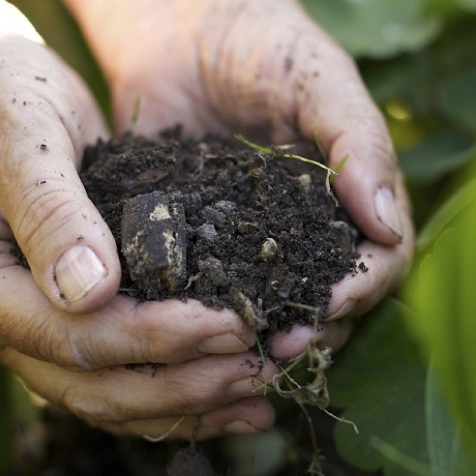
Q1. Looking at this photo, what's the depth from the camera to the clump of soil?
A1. 0.293 m.

